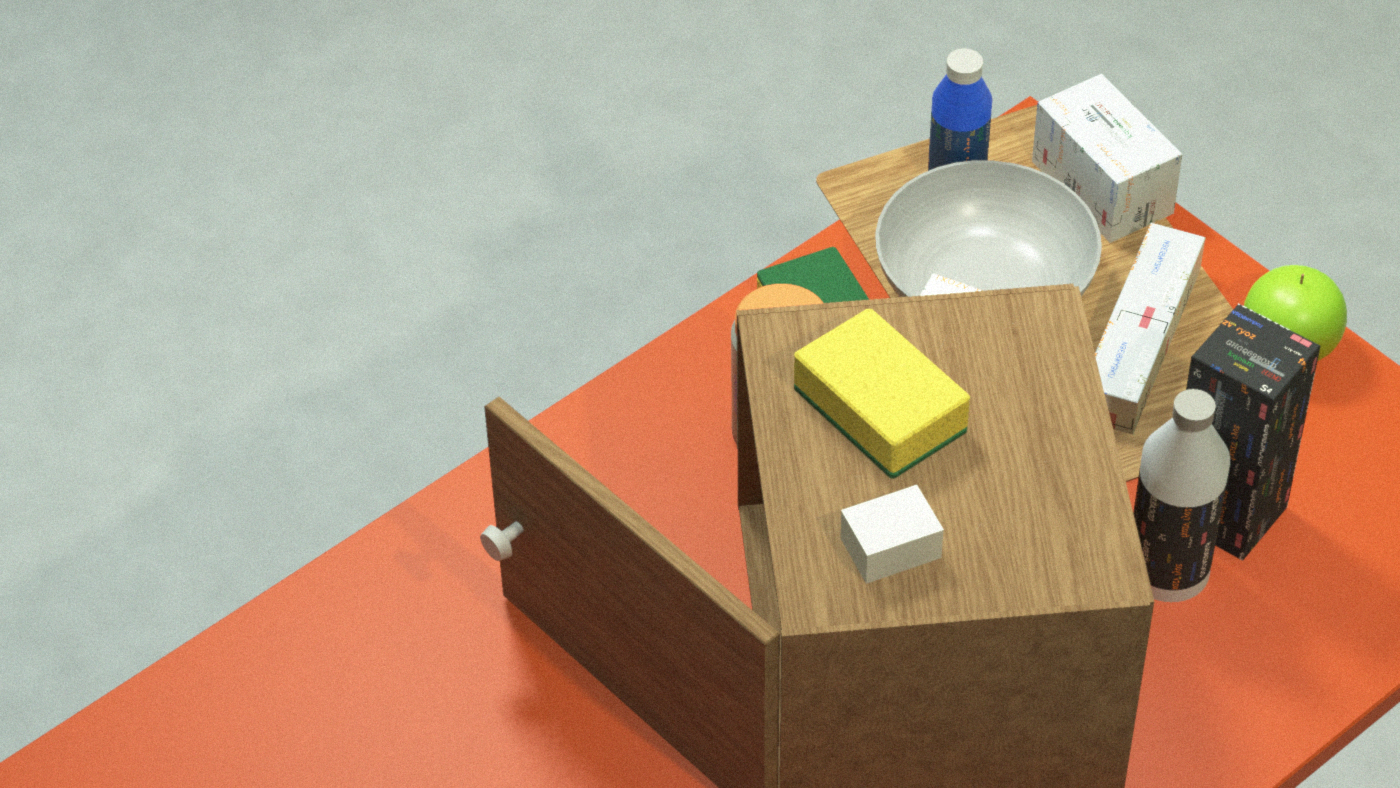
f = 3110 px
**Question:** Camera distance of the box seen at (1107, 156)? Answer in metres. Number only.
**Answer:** 2.61

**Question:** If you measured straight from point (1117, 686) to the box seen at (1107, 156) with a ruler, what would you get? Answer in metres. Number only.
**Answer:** 0.60

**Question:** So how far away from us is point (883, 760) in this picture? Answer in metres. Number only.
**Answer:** 2.22

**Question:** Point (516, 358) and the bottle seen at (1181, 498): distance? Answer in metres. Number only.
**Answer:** 1.64

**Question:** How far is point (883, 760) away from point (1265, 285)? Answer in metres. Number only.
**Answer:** 0.56

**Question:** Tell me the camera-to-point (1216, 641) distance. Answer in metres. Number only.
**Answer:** 2.37

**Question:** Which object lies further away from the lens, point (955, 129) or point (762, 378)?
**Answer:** point (955, 129)

